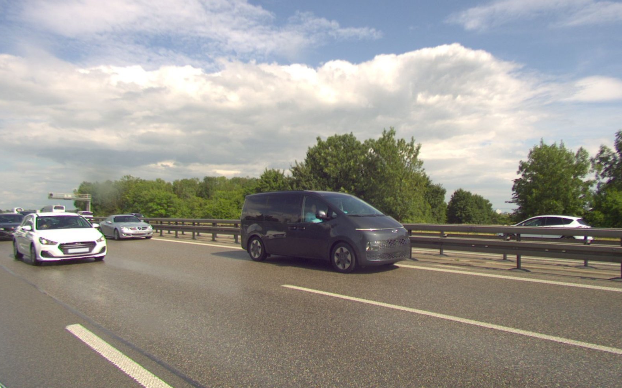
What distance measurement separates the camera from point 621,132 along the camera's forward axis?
30.7 m

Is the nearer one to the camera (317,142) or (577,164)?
(577,164)

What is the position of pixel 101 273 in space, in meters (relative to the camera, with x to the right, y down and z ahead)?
(-4.93, 1.83, 9.36)

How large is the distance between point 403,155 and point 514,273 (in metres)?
34.1

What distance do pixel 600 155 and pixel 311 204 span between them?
1281 inches

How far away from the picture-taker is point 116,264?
36.0 ft

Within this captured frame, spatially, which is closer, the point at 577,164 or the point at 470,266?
the point at 470,266

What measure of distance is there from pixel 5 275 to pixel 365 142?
40.3 meters

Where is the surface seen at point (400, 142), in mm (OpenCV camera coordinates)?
(9545, -5349, 41865)

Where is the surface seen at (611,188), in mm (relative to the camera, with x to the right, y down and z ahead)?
(24673, -422, 31846)

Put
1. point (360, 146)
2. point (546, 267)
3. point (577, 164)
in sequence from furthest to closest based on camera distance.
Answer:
point (360, 146) → point (577, 164) → point (546, 267)

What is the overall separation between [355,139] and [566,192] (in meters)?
26.1

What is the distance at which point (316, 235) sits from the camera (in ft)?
31.0

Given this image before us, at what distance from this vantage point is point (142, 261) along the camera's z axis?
11.5 meters

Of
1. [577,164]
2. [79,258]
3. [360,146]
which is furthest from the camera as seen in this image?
[360,146]

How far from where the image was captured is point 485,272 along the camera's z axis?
8.79 m

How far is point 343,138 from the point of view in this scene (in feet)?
165

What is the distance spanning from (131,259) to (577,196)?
31582 mm

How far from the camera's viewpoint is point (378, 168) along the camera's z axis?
4247cm

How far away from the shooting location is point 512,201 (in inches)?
1642

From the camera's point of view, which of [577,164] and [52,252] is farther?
[577,164]

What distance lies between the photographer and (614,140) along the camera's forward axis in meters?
31.1

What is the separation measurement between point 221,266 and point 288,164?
4411 centimetres
